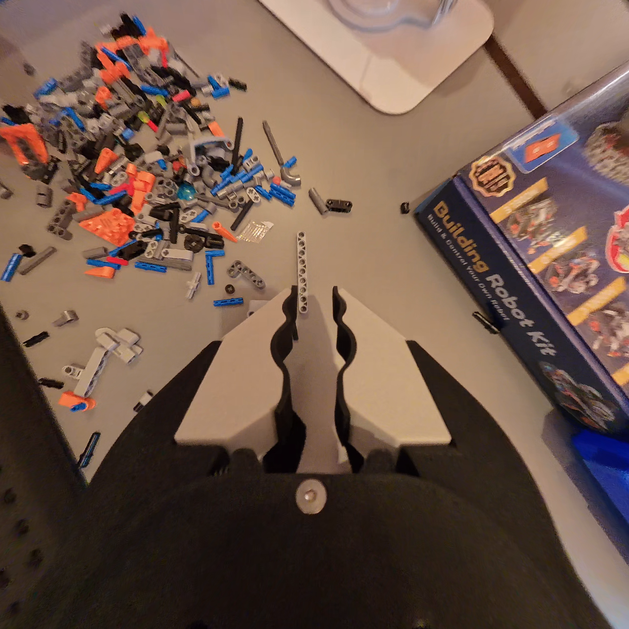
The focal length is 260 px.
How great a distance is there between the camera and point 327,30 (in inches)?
10.13

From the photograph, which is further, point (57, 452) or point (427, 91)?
point (427, 91)

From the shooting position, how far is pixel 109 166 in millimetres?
226

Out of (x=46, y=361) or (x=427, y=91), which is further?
(x=427, y=91)

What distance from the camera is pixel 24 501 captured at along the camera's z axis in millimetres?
176

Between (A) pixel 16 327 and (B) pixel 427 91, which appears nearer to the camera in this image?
(A) pixel 16 327

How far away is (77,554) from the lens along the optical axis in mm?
45

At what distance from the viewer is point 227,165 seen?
0.771ft

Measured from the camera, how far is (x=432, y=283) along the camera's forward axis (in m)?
0.236

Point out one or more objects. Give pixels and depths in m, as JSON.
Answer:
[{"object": "blue cardboard box", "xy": [544, 272], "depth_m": 0.179}, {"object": "grey table", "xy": [374, 170], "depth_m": 0.246}]

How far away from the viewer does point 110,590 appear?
39 mm

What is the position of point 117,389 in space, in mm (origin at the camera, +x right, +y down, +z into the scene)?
(-155, 59, 208)

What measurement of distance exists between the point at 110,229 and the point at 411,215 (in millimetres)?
257

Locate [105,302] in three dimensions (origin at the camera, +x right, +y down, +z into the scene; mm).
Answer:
(-171, -10, 217)

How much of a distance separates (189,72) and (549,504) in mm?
492

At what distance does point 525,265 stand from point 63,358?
350mm

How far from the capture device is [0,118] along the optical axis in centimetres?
22.5

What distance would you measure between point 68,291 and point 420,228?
12.00 inches
